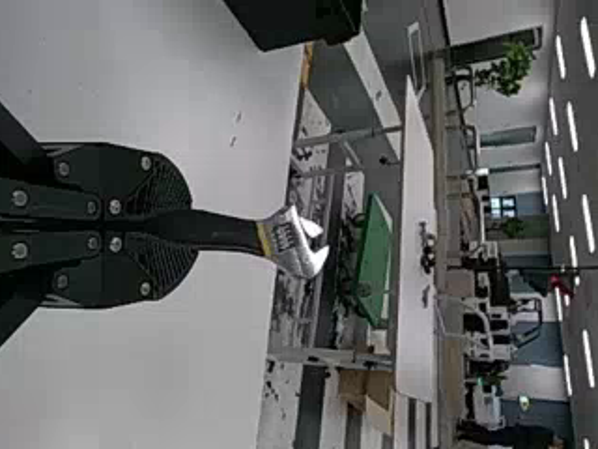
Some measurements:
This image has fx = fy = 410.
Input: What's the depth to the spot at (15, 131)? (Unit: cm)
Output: 14.6 cm
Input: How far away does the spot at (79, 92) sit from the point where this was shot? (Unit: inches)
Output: 13.4 in
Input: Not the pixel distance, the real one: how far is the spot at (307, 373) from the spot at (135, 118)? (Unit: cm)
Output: 211.0 cm
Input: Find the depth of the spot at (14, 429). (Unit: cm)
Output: 28.0 cm
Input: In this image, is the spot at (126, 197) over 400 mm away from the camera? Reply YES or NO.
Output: NO
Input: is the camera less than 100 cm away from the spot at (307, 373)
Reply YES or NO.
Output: NO
